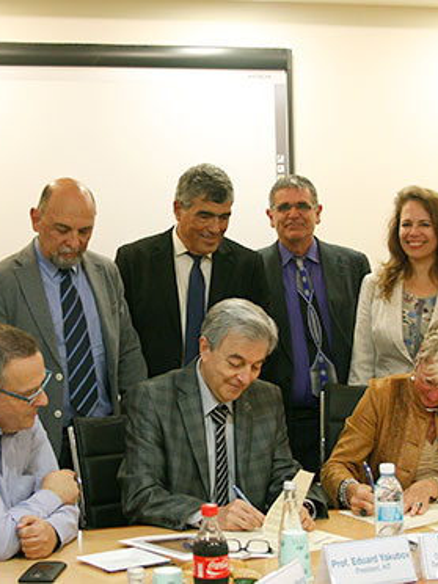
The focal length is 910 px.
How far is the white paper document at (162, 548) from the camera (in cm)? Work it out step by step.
Edges: (120, 541), (191, 548)
Actual size ~ 19.9 cm
Size in pixels = sqrt((191 - 120)**2 + (548 - 541)**2) = 71 px
Depth = focal length * actual size / size in pixels = 910 * 19.9 / 71 = 255.1 cm
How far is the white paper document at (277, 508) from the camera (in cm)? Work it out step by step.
Edges: (310, 472), (266, 538)
Actual size ~ 22.3 cm
Size in pixels = sqrt((310 - 266)**2 + (538 - 472)**2) = 79 px
Depth = focal length * actual size / size in pixels = 910 * 22.3 / 79 = 256.9 cm
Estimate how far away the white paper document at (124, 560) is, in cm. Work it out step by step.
Edges: (77, 557), (170, 562)
Actual size ~ 24.4 cm
Size in pixels = sqrt((170 - 77)**2 + (562 - 557)**2) = 93 px
Depth = focal length * actual size / size in pixels = 910 * 24.4 / 93 = 238.8 cm
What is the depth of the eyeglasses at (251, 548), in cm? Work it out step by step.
Edges: (228, 548), (274, 548)
Actual size ~ 12.5 cm
Size in pixels = 274 - 228 = 46 px
Depth = focal length * actual size / size in pixels = 910 * 12.5 / 46 = 247.3 cm
